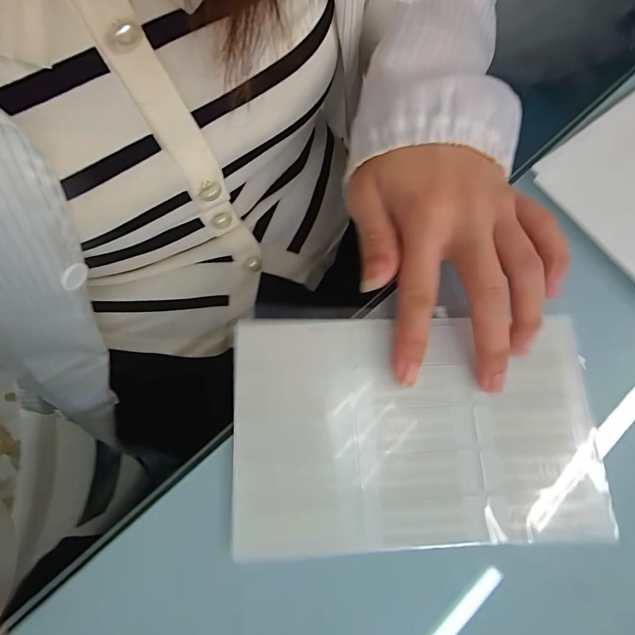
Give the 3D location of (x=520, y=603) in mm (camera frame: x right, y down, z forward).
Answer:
(340, 477, 623)

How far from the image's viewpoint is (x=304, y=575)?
78.5 centimetres

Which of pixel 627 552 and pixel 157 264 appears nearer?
pixel 157 264

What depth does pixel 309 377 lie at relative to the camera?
0.674 feet

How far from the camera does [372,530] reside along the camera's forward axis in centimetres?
18.1

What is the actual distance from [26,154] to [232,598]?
879 mm

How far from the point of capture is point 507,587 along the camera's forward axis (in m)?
0.648

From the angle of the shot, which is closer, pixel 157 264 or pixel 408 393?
pixel 408 393

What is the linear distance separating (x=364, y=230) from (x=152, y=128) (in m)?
0.119

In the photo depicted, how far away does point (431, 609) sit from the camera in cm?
69.9

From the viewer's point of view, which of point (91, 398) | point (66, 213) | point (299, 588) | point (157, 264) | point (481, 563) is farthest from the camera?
point (299, 588)

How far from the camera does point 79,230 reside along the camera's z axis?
197mm

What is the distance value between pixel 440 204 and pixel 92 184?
0.171 meters

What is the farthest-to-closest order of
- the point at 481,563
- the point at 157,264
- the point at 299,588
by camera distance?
the point at 299,588 → the point at 481,563 → the point at 157,264

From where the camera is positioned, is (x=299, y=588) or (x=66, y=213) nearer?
(x=66, y=213)

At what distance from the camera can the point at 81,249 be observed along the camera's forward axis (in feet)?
0.684

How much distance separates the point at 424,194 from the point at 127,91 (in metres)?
0.149

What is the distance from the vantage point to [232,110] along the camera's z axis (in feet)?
0.675

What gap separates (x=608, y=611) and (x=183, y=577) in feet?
2.379

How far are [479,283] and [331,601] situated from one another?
2.697ft

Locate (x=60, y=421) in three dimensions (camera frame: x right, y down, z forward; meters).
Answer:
(-0.291, 0.118, 0.425)

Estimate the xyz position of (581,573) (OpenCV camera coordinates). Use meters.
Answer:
(0.394, 0.382, 0.557)

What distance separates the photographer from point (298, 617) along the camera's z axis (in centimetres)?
74.9
